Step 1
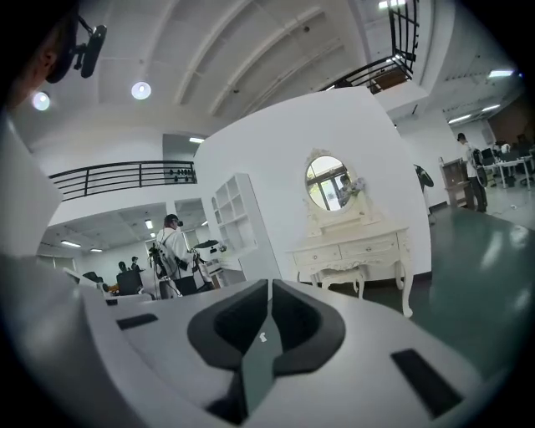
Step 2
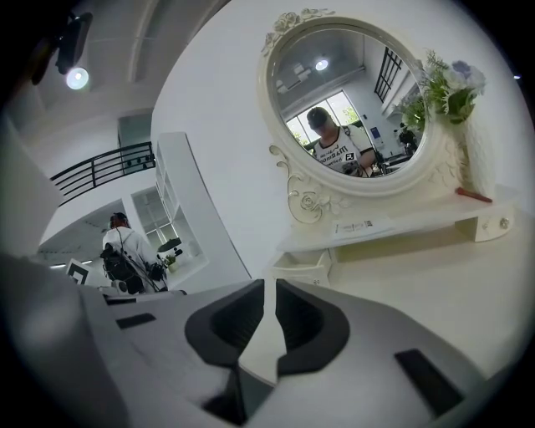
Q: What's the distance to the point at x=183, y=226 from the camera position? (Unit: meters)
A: 1.35
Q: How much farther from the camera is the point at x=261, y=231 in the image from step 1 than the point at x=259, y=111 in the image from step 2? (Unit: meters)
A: 1.40
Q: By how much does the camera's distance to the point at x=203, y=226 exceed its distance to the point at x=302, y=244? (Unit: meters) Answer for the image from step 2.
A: 0.57
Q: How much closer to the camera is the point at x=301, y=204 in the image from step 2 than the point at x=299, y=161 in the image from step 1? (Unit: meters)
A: 0.96
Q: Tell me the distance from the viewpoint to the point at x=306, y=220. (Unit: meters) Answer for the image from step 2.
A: 0.44
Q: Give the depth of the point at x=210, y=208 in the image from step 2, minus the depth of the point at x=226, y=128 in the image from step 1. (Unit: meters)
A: -1.13
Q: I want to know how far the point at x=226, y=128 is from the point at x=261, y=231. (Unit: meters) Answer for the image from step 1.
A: 2.11
